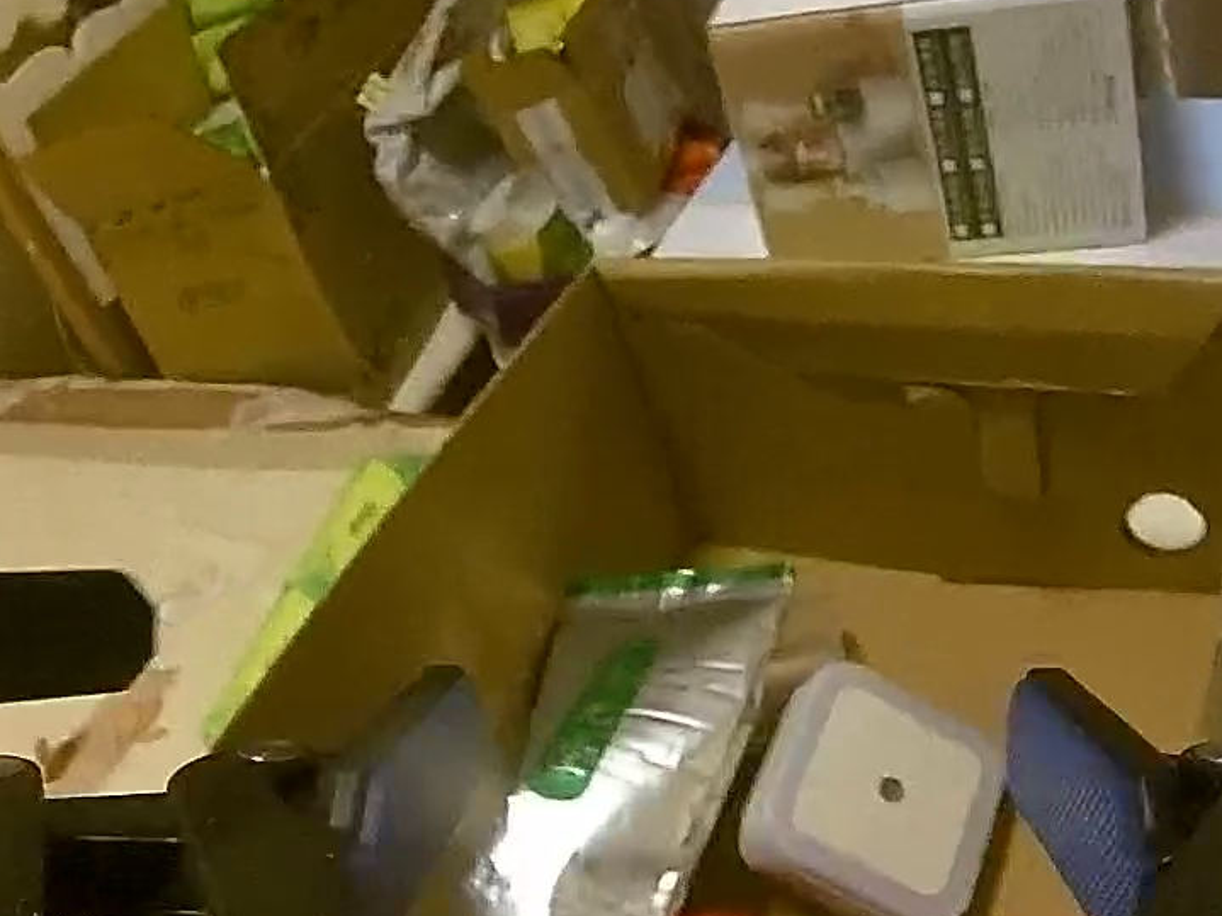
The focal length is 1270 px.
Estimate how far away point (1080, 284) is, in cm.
33.5
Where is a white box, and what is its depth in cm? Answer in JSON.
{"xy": [922, 68], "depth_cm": 52.1}
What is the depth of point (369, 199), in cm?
120.5
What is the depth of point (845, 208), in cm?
57.4
